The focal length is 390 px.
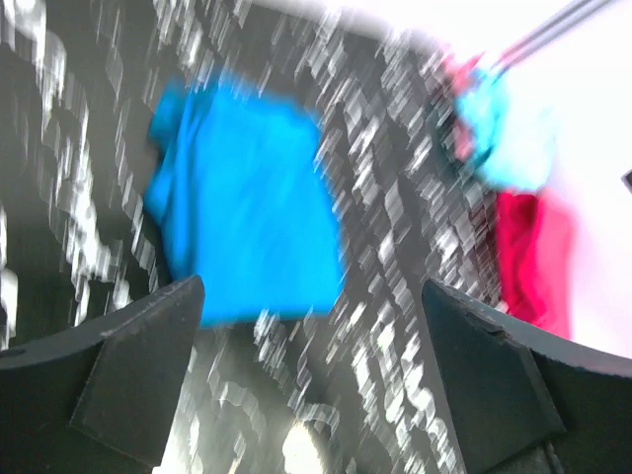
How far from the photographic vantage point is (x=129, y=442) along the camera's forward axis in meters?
0.094

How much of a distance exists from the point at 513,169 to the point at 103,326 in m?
0.678

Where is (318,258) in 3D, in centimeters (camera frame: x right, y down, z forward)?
(0.1, 1.7, 37.2)

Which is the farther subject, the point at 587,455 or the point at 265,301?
the point at 265,301

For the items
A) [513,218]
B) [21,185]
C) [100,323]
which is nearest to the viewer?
[100,323]

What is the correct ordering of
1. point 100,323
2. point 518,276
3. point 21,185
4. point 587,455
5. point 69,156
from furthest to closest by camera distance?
point 518,276, point 69,156, point 21,185, point 100,323, point 587,455

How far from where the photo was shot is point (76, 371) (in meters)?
0.073

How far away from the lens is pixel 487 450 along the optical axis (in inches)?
3.73

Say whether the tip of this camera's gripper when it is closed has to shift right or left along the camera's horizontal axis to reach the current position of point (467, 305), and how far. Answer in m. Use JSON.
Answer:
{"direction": "right", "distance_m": 0.046}

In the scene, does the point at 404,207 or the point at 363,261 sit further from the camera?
the point at 404,207

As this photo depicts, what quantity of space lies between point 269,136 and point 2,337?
25.9 cm

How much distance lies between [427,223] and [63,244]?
439mm

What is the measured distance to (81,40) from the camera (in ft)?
1.136

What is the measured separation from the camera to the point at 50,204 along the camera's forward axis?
29.7 cm

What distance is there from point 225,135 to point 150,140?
0.080 m

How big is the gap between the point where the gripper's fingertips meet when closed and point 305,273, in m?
0.209

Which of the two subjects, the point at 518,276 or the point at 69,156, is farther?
the point at 518,276

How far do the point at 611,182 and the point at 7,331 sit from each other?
0.826 meters

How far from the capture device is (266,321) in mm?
372

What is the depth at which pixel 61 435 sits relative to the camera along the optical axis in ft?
0.229

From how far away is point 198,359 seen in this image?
32.7 centimetres

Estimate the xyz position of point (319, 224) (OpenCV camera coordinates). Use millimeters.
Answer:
(2, -16, 390)

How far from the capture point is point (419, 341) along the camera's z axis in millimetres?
479

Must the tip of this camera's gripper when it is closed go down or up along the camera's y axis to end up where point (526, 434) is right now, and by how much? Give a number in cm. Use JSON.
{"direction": "down", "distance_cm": 2.0}

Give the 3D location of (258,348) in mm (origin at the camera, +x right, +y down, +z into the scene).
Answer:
(-55, 100, 360)

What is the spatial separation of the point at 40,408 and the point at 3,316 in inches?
10.35

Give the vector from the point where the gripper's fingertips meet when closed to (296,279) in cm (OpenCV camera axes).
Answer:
(-1.7, 1.6, 20.1)
